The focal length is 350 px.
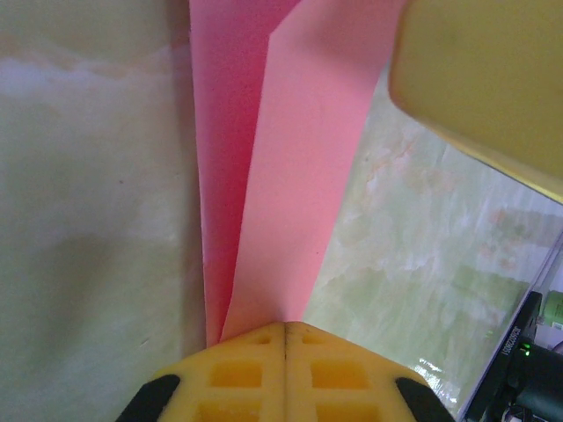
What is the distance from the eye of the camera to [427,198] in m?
0.147

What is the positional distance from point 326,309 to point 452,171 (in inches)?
3.84

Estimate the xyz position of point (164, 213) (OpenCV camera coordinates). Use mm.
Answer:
(-22, 0, 65)

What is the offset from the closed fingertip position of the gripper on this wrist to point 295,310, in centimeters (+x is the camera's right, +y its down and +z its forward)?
(0.3, -0.2, 0.1)

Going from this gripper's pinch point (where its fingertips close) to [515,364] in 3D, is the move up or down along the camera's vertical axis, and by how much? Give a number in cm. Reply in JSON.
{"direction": "down", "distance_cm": 11.4}

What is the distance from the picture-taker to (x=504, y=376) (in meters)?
0.315

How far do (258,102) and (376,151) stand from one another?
5.3 cm

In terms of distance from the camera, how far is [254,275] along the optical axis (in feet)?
0.271

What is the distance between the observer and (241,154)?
2.88 inches

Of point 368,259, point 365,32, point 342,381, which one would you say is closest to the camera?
point 342,381

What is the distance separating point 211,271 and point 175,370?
0.020 meters

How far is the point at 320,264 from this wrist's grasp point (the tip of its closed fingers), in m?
0.018

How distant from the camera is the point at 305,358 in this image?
71 millimetres

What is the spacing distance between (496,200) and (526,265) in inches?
6.84

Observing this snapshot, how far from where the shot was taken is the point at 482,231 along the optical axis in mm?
214

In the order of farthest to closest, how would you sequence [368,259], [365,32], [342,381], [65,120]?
1. [368,259]
2. [365,32]
3. [342,381]
4. [65,120]

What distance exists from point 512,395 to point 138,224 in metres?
0.388

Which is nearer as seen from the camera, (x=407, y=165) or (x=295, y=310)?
(x=295, y=310)

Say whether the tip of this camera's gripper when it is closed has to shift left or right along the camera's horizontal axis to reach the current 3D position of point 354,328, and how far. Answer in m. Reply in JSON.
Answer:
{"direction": "right", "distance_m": 0.025}

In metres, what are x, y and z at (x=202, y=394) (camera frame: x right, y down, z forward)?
(-0.014, 0.032, 0.059)

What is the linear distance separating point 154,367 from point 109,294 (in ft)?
0.065

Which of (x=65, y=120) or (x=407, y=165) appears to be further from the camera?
(x=407, y=165)

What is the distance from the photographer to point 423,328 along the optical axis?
173mm

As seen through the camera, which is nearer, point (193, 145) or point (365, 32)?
point (193, 145)

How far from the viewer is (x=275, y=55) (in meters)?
0.074

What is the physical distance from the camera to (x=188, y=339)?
2.95 inches

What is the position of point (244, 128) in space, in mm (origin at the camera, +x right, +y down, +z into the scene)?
(-8, -17, 73)
